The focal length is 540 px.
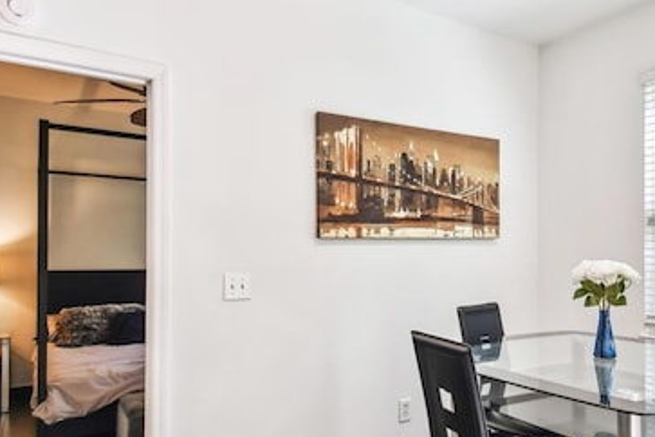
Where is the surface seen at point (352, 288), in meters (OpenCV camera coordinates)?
(0.14, 0.37, 2.83)

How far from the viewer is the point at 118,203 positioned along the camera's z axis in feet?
16.6

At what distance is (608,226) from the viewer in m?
3.09

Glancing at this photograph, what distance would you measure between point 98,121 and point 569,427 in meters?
5.04

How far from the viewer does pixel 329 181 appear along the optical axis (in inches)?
109

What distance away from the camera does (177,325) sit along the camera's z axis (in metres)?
2.40

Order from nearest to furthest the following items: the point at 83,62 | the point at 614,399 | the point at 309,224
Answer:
the point at 614,399 → the point at 83,62 → the point at 309,224

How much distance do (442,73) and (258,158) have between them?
1.29 meters

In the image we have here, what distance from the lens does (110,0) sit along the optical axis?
2.37m

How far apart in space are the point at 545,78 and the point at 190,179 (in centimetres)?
247

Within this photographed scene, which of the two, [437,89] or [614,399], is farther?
[437,89]

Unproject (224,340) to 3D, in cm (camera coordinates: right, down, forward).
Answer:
(-45, 56, 249)

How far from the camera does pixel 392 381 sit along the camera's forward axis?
9.53 ft

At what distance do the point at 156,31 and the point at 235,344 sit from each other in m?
1.39

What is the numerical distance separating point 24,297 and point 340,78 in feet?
12.6

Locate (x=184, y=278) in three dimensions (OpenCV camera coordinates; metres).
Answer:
(-0.60, 0.27, 2.42)

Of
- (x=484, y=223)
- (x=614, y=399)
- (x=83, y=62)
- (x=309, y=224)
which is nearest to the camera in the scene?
(x=614, y=399)

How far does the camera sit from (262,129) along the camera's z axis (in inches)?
104

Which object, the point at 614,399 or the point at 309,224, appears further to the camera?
the point at 309,224

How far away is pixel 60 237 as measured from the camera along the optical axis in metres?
4.78

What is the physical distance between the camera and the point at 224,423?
2471 mm

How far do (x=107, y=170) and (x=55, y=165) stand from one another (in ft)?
1.29

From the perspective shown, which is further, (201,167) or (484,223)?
(484,223)
